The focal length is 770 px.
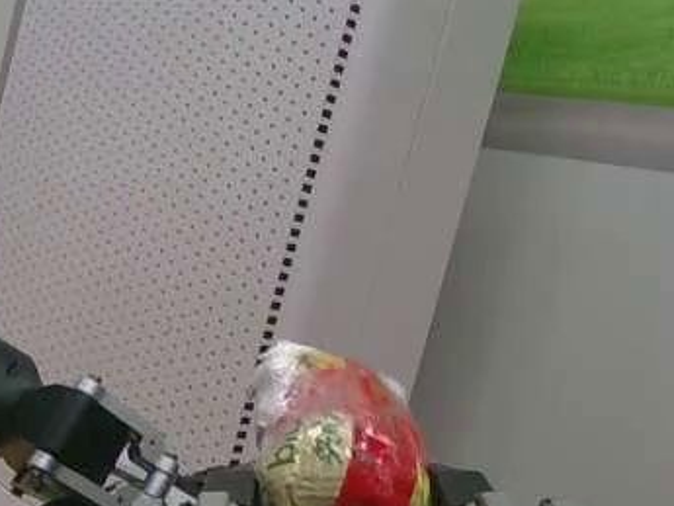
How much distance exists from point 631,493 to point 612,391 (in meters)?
0.136

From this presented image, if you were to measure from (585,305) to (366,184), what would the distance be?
48.6cm

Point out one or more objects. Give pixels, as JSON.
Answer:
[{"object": "red-and-white crumpled wrapper", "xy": [335, 454]}]

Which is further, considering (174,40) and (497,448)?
(497,448)

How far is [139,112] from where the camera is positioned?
84.2 cm

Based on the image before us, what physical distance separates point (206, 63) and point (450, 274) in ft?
1.817

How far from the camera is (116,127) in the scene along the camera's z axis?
85.9cm

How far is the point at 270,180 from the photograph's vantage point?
72.8 cm

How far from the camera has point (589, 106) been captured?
3.669 ft

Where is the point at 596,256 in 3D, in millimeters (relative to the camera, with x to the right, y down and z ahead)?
(360, 7, 1078)

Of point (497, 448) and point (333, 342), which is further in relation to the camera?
point (497, 448)

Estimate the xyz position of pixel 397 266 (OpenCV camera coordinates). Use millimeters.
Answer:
(64, 16, 827)

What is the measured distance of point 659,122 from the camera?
3.483 ft

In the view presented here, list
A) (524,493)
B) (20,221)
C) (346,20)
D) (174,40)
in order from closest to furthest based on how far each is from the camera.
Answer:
(346,20), (174,40), (20,221), (524,493)

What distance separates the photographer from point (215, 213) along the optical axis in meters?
0.759

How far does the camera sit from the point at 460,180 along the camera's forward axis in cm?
90.5

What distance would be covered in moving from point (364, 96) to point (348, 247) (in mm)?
140

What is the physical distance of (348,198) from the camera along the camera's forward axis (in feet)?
2.355
